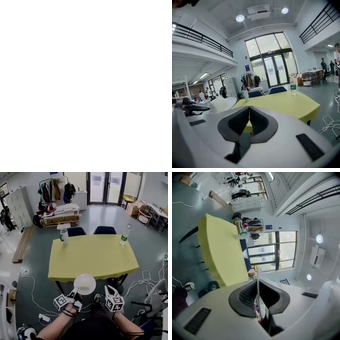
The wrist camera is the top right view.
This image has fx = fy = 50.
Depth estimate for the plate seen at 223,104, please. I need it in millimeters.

~155 millimeters

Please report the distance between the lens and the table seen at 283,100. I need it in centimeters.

~66.6 centimeters

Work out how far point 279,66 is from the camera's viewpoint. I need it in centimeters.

~344.5 centimeters

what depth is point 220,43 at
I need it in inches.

~88.1 inches

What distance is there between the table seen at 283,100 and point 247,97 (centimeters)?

~61.5 centimeters

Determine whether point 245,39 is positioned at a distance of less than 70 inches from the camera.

no

